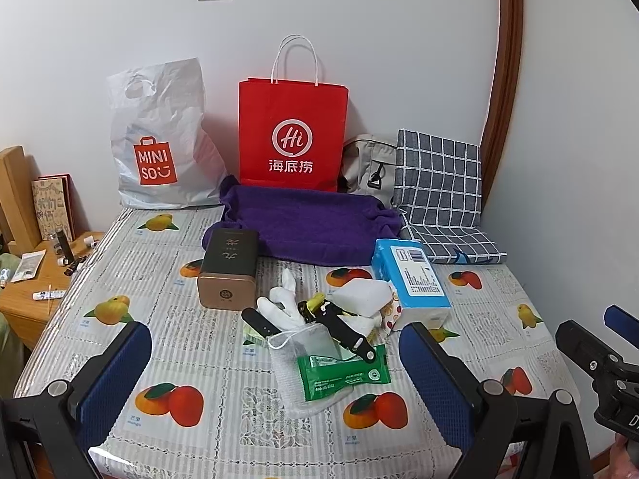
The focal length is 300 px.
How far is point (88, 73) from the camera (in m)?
0.585
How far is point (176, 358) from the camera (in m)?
0.348
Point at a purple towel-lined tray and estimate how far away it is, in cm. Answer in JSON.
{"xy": [309, 225], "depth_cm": 61.5}
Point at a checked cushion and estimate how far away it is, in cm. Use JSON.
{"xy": [440, 193], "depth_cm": 61.4}
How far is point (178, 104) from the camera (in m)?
0.490
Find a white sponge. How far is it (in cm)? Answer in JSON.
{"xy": [360, 293], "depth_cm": 39.1}
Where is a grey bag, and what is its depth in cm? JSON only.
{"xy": [365, 167], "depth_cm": 66.4}
